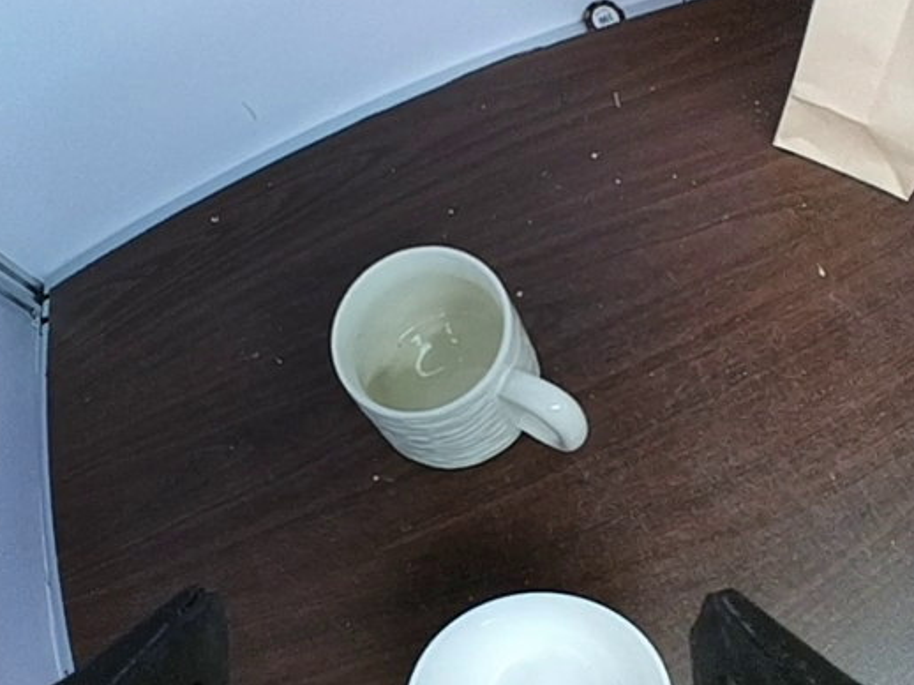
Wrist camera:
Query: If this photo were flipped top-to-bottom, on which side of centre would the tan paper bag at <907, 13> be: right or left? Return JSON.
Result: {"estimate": "right"}
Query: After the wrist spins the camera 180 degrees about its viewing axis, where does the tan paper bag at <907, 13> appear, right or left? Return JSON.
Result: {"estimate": "left"}
